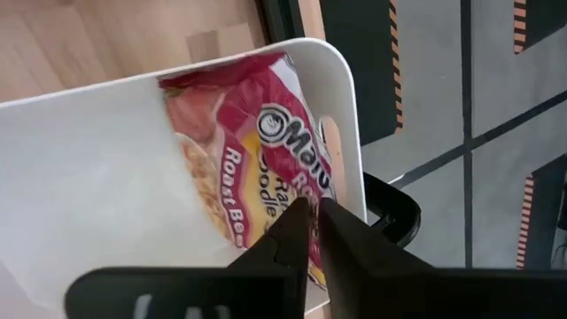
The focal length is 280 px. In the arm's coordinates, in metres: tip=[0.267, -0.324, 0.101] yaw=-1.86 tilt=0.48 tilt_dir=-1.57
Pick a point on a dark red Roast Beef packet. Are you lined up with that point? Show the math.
Dark red Roast Beef packet: pixel (257, 168)
Where the gripper would land: (238, 158)
Error right in the picture ≈ -0.013 m, ignoring height (the point only appears right of the landing spot because of the viewpoint)
Error up in the picture ≈ 0.012 m, ignoring height (the point only appears below the landing spot because of the viewpoint)
Picture right, in the arm's axes = (cos(yaw), sin(yaw)) = (cos(-1.86), sin(-1.86)) = (-0.285, -0.958)
Picture up, in the arm's axes = (-sin(yaw), cos(yaw)) = (0.958, -0.285)
Move = error right × picture right + error up × picture up = -0.013 × (-0.285, -0.958) + 0.012 × (0.958, -0.285) = (0.015, 0.009) m
Goal = tip + move = (0.267, -0.324) + (0.015, 0.009) = (0.282, -0.315) m
Length of the move = √(0.015² + 0.009²) = 0.017 m
Lined up (within 0.02 m)? 0.017 < 0.02, so yes
